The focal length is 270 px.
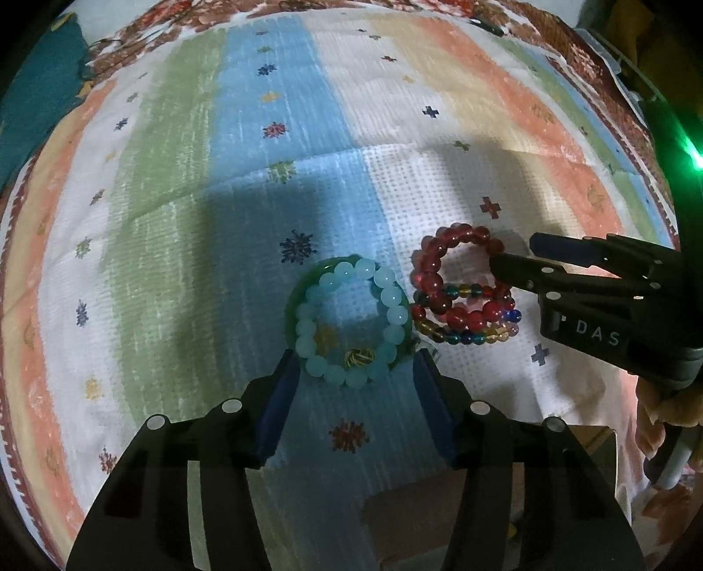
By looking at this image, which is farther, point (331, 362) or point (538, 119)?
point (538, 119)

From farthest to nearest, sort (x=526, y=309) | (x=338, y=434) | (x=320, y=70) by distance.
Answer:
(x=320, y=70) → (x=526, y=309) → (x=338, y=434)

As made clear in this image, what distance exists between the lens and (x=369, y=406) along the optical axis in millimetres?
144

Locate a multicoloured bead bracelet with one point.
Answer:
(472,335)

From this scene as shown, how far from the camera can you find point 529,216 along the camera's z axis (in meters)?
0.184

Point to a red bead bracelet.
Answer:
(444,272)

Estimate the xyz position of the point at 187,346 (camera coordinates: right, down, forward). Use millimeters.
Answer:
(-102, 34, 138)

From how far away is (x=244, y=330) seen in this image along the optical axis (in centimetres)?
14.6

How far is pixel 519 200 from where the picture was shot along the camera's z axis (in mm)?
186

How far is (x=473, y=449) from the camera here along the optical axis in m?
0.060

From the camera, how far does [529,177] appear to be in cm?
19.5

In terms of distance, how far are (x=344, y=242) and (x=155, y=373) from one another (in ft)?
0.486

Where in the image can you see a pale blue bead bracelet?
(349, 323)

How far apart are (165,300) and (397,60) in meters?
0.339

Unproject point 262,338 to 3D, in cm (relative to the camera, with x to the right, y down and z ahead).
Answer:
(-5.4, 2.8, 14.6)

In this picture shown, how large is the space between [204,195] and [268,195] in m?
0.050

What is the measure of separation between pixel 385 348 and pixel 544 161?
0.253 m

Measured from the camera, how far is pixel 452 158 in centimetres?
18.7

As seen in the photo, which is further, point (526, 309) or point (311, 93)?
point (311, 93)

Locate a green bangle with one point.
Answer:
(295, 294)

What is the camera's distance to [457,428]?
0.068 m
